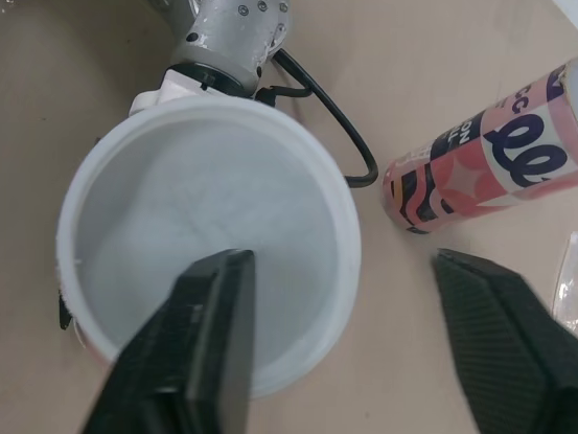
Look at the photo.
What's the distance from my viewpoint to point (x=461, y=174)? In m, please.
0.257 metres
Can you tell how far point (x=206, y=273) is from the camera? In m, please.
0.075 metres
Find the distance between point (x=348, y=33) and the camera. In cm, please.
33.8 centimetres
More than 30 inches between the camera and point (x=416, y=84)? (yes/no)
No
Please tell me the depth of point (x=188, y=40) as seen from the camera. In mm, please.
208 millimetres
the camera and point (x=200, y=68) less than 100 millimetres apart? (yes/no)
No
